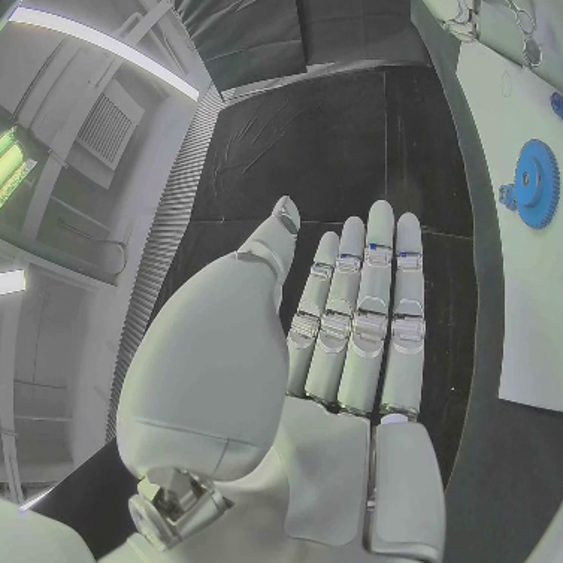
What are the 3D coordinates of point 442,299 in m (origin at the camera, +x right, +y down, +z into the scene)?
(0.520, 0.046, 0.534)

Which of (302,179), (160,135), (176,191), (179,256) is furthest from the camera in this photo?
(160,135)

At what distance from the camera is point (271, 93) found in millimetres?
1074

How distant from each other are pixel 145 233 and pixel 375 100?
1.65m

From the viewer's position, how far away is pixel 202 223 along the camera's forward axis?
1.04m

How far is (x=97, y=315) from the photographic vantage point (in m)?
1.26

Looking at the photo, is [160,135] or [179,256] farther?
[160,135]

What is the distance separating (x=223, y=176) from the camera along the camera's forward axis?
41.57 inches

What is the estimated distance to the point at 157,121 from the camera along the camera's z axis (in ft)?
5.55

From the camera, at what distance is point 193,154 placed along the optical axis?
1.29 m

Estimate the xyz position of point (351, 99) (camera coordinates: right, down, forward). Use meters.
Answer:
(0.364, -0.720, 0.818)

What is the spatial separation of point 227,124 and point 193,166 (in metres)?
0.34

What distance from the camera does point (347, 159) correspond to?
2.494 ft

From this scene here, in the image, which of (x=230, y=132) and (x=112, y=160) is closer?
(x=230, y=132)

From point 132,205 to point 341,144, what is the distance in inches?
68.68

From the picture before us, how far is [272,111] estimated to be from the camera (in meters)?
1.02

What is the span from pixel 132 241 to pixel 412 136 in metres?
1.93

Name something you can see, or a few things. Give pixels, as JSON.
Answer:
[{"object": "gear", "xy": [535, 182]}]
